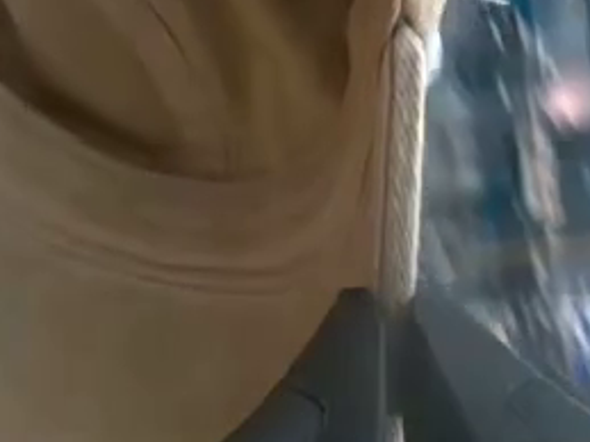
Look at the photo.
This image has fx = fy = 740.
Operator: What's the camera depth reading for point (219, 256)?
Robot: 16.1 cm.
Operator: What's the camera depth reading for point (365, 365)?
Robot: 7.8 cm.
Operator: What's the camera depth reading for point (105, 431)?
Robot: 16.7 cm.
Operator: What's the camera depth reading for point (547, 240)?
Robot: 300.7 cm.
